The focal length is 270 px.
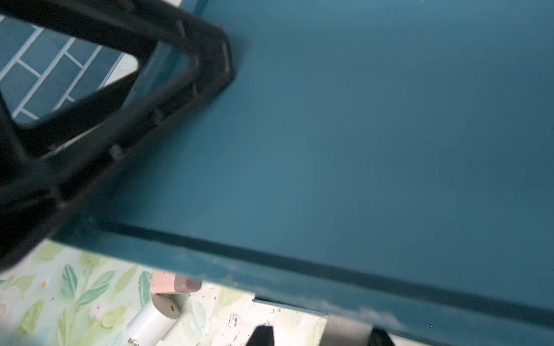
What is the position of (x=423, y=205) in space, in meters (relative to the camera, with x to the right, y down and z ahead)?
(0.034, 0.007, 0.060)

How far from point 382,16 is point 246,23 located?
0.163 feet

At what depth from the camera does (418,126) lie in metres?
0.068

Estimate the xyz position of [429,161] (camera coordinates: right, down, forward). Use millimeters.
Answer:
(38, -3, 63)

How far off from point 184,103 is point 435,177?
0.070 meters

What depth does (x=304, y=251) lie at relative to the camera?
0.212 ft

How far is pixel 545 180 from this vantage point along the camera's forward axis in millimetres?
54

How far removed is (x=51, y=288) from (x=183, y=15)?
445mm

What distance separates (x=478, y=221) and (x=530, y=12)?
6.0 cm

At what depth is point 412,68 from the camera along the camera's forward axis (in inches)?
2.97

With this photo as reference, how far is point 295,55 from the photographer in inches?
3.63

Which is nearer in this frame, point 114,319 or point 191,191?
point 191,191

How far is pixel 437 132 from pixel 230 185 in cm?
5.8

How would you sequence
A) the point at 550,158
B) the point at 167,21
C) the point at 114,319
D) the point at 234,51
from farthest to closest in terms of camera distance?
the point at 114,319, the point at 234,51, the point at 167,21, the point at 550,158

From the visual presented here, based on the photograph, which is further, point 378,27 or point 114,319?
point 114,319

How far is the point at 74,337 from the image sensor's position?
1.128 feet

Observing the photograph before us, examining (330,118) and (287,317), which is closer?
(330,118)

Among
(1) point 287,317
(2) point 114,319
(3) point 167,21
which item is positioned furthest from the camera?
(2) point 114,319

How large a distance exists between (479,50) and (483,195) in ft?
0.133

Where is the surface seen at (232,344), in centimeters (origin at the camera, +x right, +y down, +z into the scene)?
(-4.3, 16.1, 27.5)

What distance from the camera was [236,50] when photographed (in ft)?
0.328

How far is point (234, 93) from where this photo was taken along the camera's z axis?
0.302 feet

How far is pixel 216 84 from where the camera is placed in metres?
0.087
